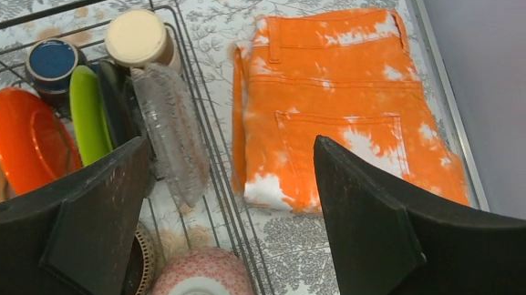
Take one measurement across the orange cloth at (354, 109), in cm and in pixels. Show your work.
Real size ≈ 23.3 cm
Edge pixels: (232, 116), (426, 105)
Size in pixels = √((426 - 232)² + (116 - 105)²) = 194 px
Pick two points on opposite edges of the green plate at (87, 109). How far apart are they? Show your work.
Real size ≈ 2.8 cm
Edge pixels: (72, 117), (104, 110)
Size in pixels = √((104 - 72)² + (117 - 110)²) = 33 px
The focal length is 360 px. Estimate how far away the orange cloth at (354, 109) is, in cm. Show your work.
Distance = focal length × real size / size in pixels = 360 × 23.3 / 194 = 43.2 cm
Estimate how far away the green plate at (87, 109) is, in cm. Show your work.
Distance = focal length × real size / size in pixels = 360 × 2.8 / 33 = 30.5 cm
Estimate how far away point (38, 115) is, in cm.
34.9
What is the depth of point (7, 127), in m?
0.307
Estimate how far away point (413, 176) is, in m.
0.381
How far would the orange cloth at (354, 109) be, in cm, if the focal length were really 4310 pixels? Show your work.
Distance = focal length × real size / size in pixels = 4310 × 23.3 / 194 = 517.6 cm
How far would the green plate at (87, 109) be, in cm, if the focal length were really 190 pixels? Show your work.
Distance = focal length × real size / size in pixels = 190 × 2.8 / 33 = 16.1 cm
